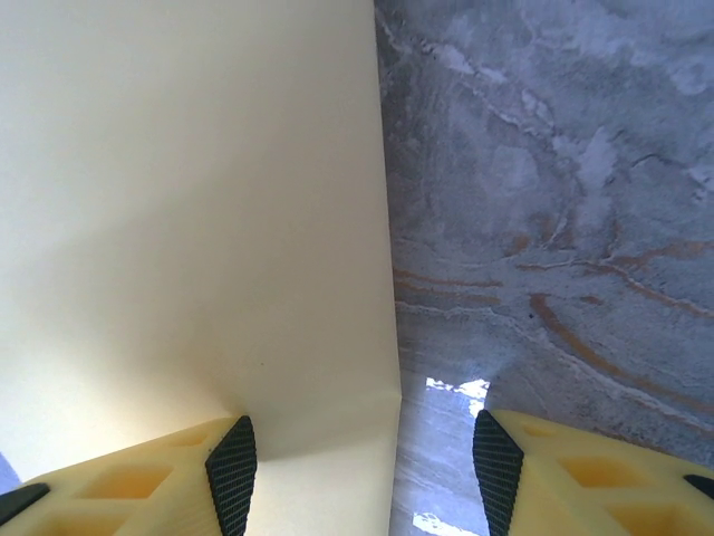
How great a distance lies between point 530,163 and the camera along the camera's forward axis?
80 millimetres

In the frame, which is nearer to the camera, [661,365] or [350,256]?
[661,365]

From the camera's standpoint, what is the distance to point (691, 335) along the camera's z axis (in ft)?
0.246

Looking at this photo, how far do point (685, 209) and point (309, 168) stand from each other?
0.070 m

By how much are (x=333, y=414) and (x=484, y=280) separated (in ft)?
0.172

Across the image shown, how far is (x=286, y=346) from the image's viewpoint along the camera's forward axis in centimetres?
10.8

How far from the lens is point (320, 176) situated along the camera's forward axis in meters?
0.096

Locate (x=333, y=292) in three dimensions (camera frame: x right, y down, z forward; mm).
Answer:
(-6, 5, 102)

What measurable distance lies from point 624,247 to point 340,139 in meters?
0.058

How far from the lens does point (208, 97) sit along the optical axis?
0.098m

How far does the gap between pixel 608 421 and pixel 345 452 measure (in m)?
0.063

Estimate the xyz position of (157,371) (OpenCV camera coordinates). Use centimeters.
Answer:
(-5.7, 2.9, 12.2)

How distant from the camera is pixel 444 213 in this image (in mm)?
90

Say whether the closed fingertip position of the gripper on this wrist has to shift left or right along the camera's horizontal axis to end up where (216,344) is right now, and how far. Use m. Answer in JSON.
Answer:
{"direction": "left", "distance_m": 0.038}

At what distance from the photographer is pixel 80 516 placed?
0.191 ft

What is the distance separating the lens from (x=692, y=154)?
6.9cm

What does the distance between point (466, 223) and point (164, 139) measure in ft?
0.242

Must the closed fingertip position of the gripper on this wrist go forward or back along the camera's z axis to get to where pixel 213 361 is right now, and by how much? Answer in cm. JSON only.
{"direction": "forward", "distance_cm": 2.1}

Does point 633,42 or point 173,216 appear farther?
point 173,216

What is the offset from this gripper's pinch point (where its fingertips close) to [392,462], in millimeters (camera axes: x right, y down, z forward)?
(8, 15, 19)

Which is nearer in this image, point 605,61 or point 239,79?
point 605,61

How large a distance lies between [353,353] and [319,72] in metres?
0.063

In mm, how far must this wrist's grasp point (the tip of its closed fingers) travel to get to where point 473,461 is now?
25

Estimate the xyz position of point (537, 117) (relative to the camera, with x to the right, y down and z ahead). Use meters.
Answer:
(0.032, -0.027, 0.078)

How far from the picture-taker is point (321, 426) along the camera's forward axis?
0.113m
